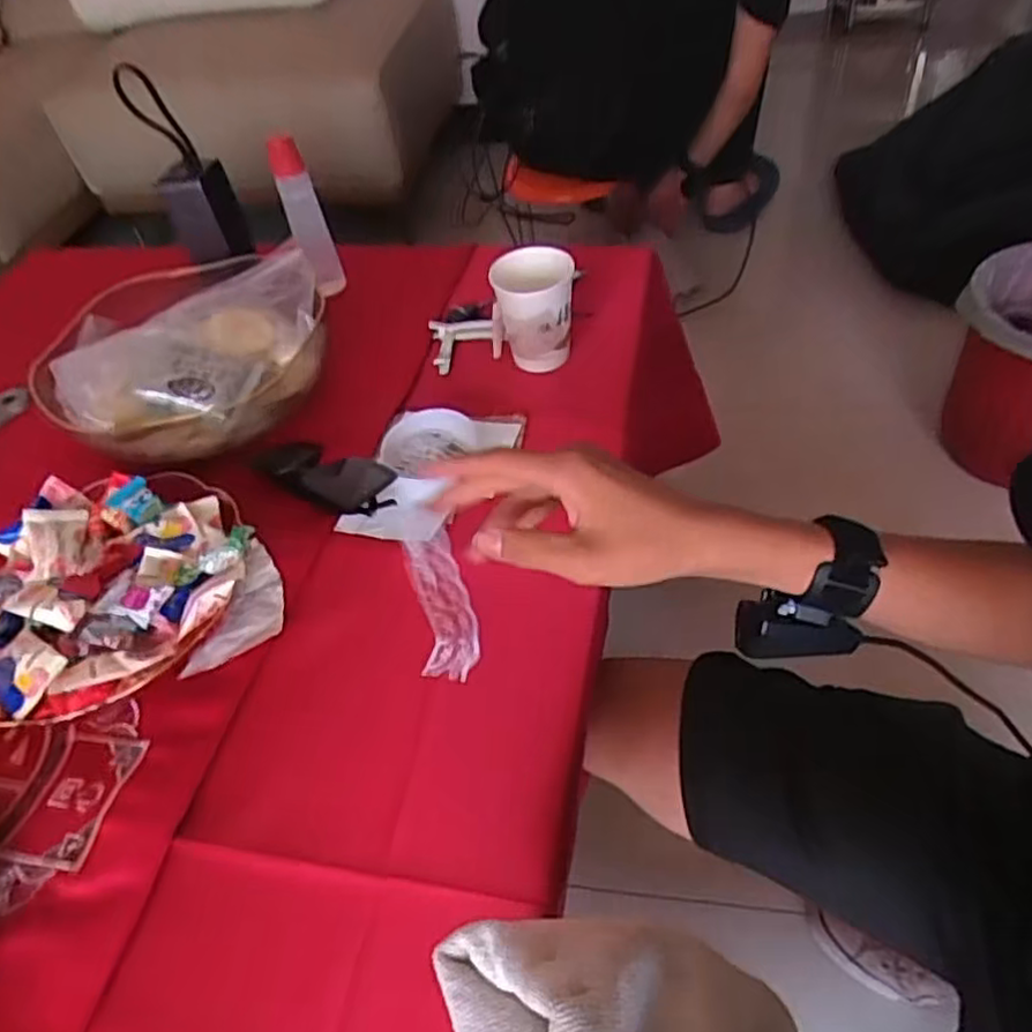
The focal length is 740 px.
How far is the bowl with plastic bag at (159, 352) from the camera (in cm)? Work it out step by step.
Opposite edges: (30, 395), (325, 329)
Actual span ≈ 25.0 cm
Apparent span = √((325 - 30)² + (395 - 329)²) = 302 px
Distance = focal length · actual span / apparent span = 740 · 25.0 / 302 = 61.3 cm
